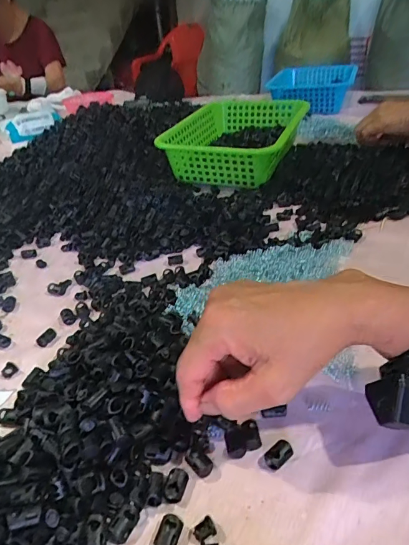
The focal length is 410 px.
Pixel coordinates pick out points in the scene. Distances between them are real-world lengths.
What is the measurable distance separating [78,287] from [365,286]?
339 millimetres

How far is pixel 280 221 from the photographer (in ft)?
1.899

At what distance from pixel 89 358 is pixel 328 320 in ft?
0.666

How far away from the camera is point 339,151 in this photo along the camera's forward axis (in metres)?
0.694

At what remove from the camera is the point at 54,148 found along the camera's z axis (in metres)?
0.742

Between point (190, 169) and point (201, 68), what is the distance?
5.566ft

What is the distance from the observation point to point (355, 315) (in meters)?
0.254

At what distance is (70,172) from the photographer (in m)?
0.684

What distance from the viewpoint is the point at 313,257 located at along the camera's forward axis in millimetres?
489

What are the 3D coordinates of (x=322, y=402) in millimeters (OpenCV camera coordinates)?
(94, 104, 331)

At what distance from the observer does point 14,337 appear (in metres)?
0.436

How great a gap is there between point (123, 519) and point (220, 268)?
0.947 ft

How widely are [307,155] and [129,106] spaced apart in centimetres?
64.7

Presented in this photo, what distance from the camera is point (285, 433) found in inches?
12.27

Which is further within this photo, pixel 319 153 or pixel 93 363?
pixel 319 153

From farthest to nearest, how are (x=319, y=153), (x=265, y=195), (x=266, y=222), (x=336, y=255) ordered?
(x=319, y=153) > (x=265, y=195) > (x=266, y=222) > (x=336, y=255)

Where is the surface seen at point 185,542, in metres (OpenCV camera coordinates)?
(-0.012, 0.168, 0.258)

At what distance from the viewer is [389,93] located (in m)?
1.101

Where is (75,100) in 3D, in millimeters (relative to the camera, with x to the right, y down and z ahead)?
(-424, -566, 1368)

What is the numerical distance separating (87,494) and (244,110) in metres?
0.761

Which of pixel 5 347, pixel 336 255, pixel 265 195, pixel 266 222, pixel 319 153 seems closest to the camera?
pixel 5 347
